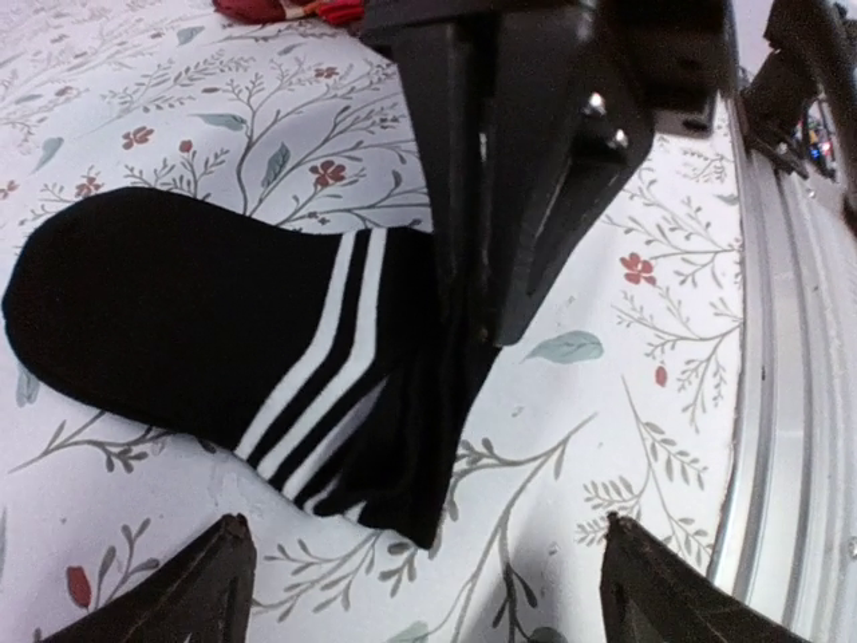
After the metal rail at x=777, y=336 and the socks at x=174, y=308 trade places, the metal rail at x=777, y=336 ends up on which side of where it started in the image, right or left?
left
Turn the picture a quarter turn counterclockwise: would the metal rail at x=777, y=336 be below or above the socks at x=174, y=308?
above
